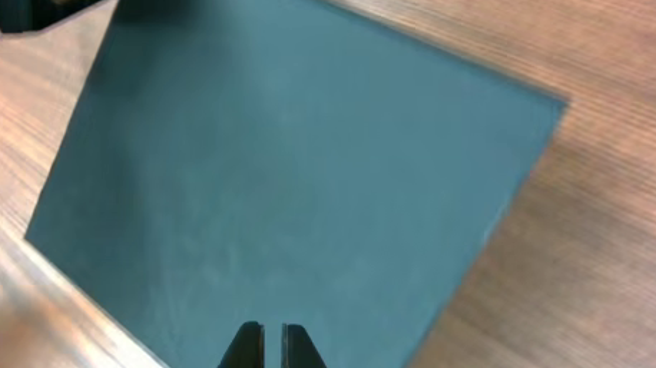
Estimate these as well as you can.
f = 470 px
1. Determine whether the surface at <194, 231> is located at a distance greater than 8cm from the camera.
Yes
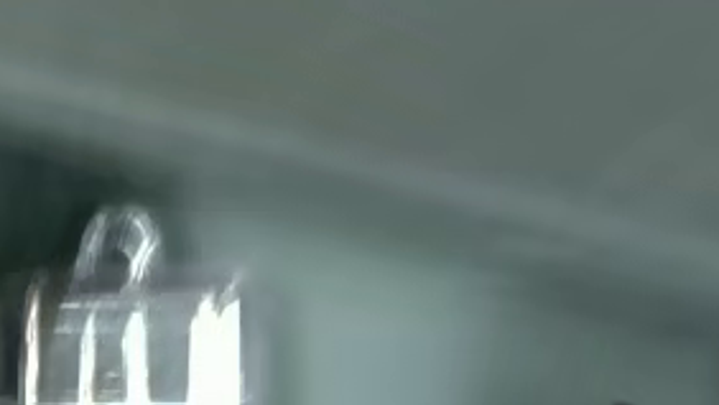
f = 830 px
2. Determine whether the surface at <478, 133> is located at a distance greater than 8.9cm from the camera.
Yes
